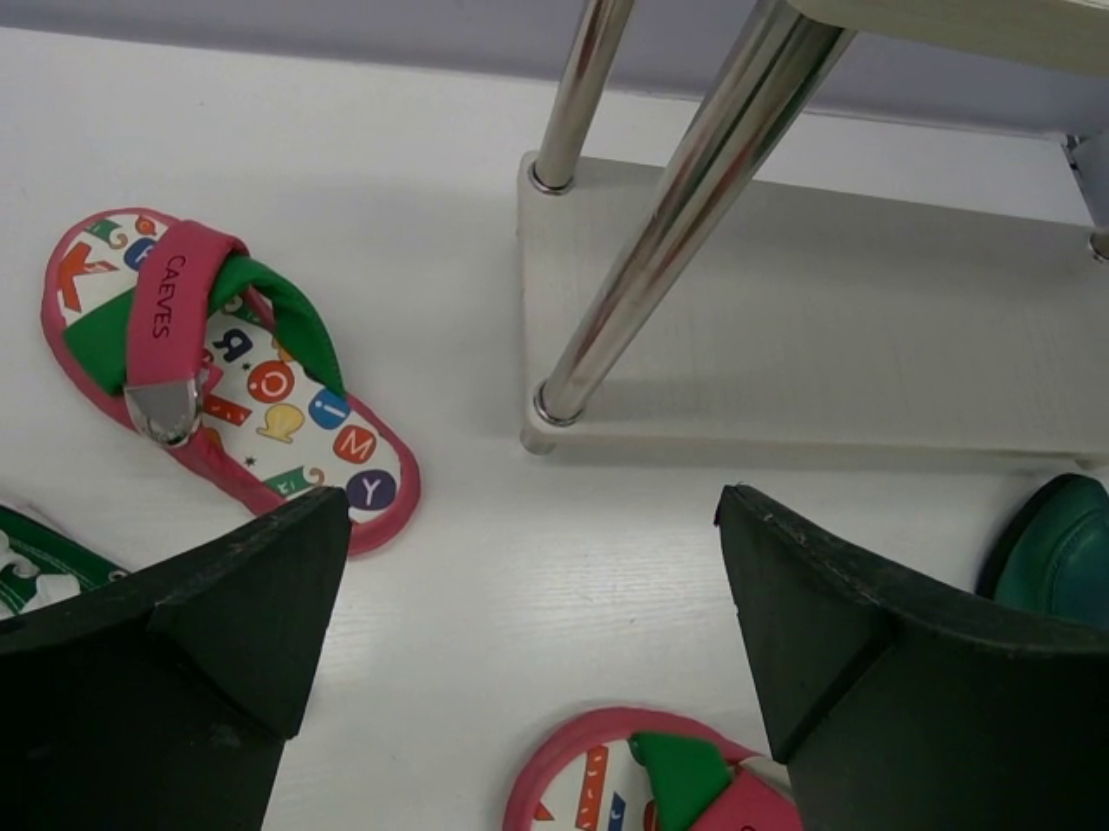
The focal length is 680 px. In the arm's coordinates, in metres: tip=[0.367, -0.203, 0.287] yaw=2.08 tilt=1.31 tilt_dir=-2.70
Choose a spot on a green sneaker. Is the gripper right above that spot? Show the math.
Green sneaker: at (47, 570)
Where the gripper would land: (436, 634)
Error right in the image: about -0.183 m
Error up in the image: about 0.017 m
Image right, in the arm's axes = (cos(yaw), sin(yaw)) = (cos(2.08), sin(2.08)) = (-0.487, 0.873)
Image up, in the arm's axes = (-sin(yaw), cos(yaw)) = (-0.873, -0.487)
Move = error right * image right + error up * image up = -0.183 * (-0.487, 0.873) + 0.017 * (-0.873, -0.487) = (0.074, -0.168) m
New position = tip + move = (0.367, -0.203) + (0.074, -0.168) = (0.441, -0.371) m
Distance to move = sqrt(0.074^2 + (-0.168)^2) = 0.184 m
Lined up (within 0.02 m)? 0.184 >= 0.02, so no
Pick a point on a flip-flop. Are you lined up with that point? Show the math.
Flip-flop: at (194, 345)
Where the gripper would land: (436, 634)
Error right in the image: about -0.134 m
Error up in the image: about 0.127 m
Image right, in the arm's axes = (cos(yaw), sin(yaw)) = (cos(2.08), sin(2.08)) = (-0.487, 0.873)
Image up, in the arm's axes = (-sin(yaw), cos(yaw)) = (-0.873, -0.487)
Move = error right * image right + error up * image up = -0.134 * (-0.487, 0.873) + 0.127 * (-0.873, -0.487) = (-0.046, -0.179) m
New position = tip + move = (0.367, -0.203) + (-0.046, -0.179) = (0.321, -0.382) m
Distance to move = sqrt((-0.046)^2 + (-0.179)^2) = 0.185 m
Lined up (within 0.02 m)? 0.185 >= 0.02, so no
